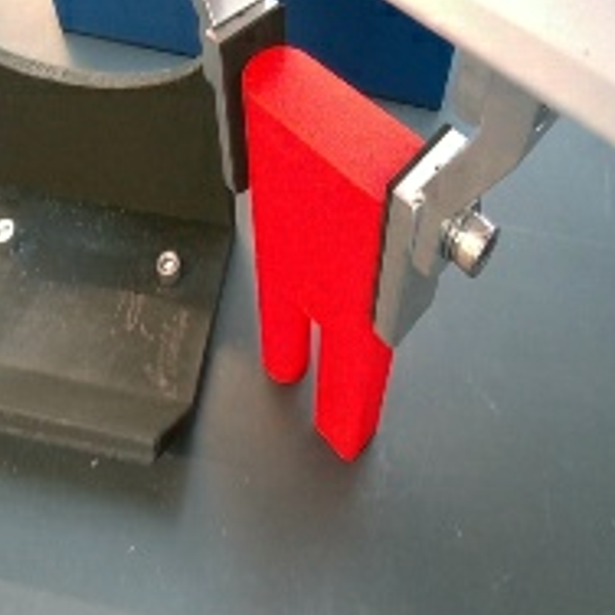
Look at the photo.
Operator: How far does point (76, 197) sit from point (407, 358), in mm? No need to be exact.
Robot: about 161 mm
Operator: How far does point (547, 27) lie from the point of view of this shot, in mm? No need to be exact.
Robot: about 66 mm
Operator: Tell me if point (449, 8) is farther away than point (312, 381). Reply YES or NO.
Robot: NO
Operator: How far away does point (246, 456) sit from the point where this was shot, in mm? No need to be exact.
Robot: about 194 mm
Operator: Not the pixel distance, the real one: how far is point (449, 8) from point (547, 27), in mm? No need to be exact.
Robot: about 14 mm
Operator: What's the depth of point (76, 197) in this frame, in mm? No need to be exact.
Robot: about 238 mm
Operator: Can you tell how far point (407, 358) is from the camera, in mm? No need to be exact.
Robot: about 216 mm
Operator: Range to point (587, 597), in mm? No need to be exact.
Robot: about 176 mm
